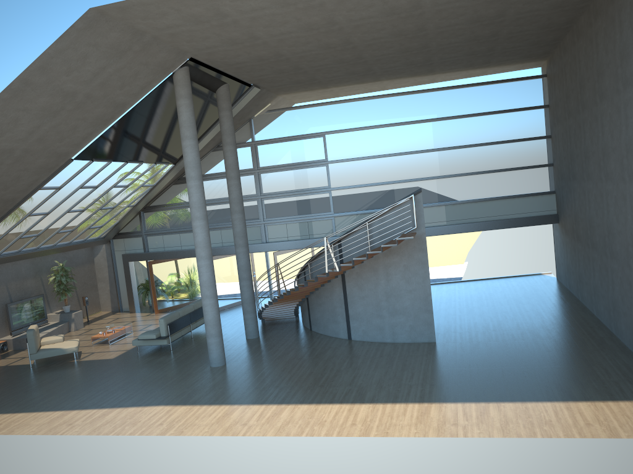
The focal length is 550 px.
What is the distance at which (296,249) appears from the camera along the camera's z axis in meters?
18.4

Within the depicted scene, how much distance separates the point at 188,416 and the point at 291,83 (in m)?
10.3

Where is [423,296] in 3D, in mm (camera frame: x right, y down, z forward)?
(2512, 1397, 12838)

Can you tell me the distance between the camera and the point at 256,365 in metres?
12.6

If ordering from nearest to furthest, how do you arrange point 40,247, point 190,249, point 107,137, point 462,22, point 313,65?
1. point 462,22
2. point 107,137
3. point 313,65
4. point 40,247
5. point 190,249

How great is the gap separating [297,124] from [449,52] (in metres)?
5.72

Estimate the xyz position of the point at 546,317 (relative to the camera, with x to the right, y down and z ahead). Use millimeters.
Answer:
(5864, 2054, 13961)

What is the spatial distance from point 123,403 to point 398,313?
20.9 ft

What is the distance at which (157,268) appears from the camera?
20.3 metres

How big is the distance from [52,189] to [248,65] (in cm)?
594

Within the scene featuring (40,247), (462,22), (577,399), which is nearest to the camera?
(577,399)

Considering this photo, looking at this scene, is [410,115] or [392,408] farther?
[410,115]

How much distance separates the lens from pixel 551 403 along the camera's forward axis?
8.87 metres

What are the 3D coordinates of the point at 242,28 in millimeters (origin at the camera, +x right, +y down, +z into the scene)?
(-1443, -4055, 10622)

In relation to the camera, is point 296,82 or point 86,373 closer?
point 86,373

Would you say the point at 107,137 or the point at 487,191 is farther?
the point at 487,191

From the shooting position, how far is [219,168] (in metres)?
19.1

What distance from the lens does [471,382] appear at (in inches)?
398

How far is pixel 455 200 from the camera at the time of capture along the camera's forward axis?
1797 centimetres

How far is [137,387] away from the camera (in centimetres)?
1199

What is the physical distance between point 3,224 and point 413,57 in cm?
1166

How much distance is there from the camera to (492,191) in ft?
58.6

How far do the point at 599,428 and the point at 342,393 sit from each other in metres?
4.33
